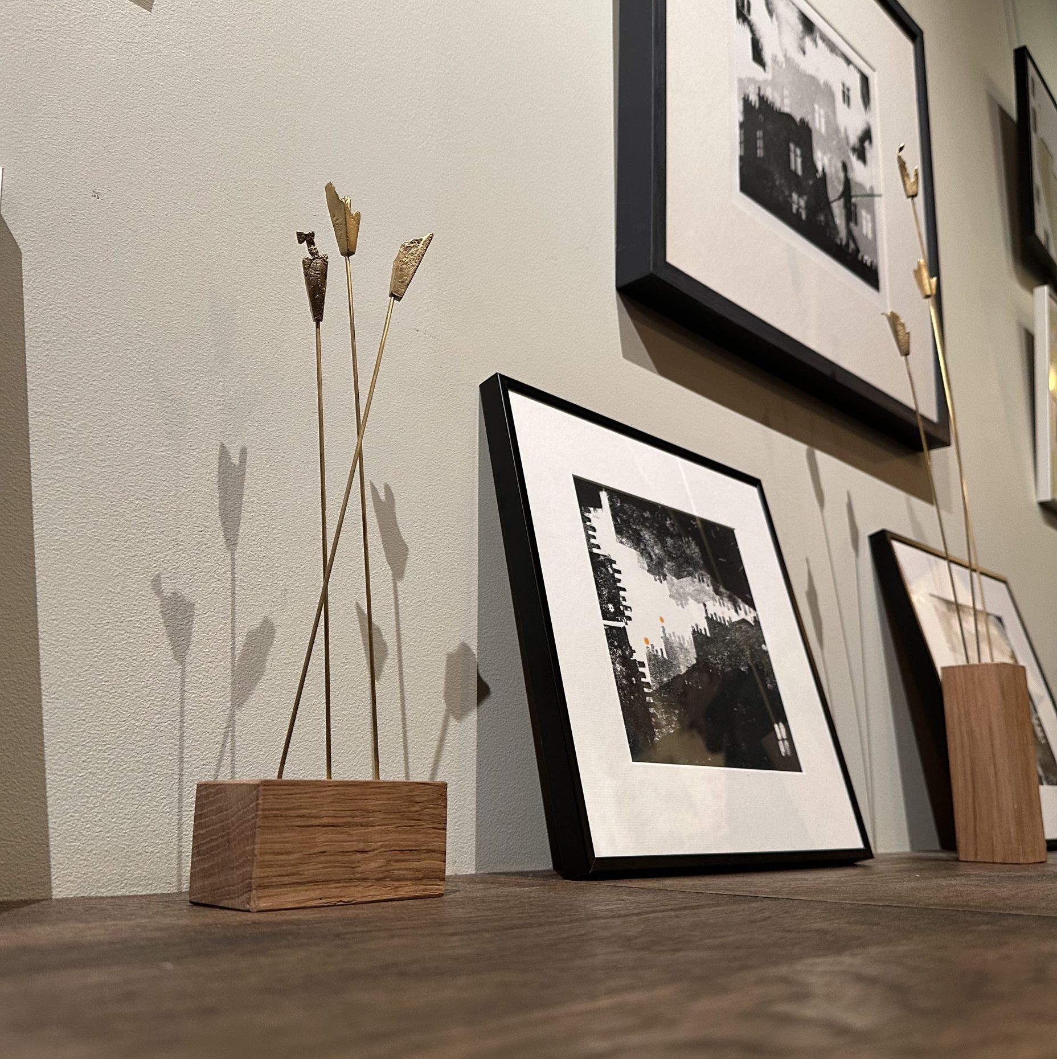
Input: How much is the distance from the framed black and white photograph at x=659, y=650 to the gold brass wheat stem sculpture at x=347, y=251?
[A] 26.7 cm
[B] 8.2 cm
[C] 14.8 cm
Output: A
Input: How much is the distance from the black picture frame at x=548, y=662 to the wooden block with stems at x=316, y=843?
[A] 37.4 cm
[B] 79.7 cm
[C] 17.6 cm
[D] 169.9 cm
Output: C
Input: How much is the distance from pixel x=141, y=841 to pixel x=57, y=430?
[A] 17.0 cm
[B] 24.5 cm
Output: A
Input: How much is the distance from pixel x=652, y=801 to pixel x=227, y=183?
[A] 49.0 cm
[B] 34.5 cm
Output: B
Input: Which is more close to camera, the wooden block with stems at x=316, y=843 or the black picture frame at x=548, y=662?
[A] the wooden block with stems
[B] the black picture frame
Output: A
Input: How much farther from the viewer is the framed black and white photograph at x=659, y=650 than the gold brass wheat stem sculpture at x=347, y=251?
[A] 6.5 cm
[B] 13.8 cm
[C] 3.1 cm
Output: B
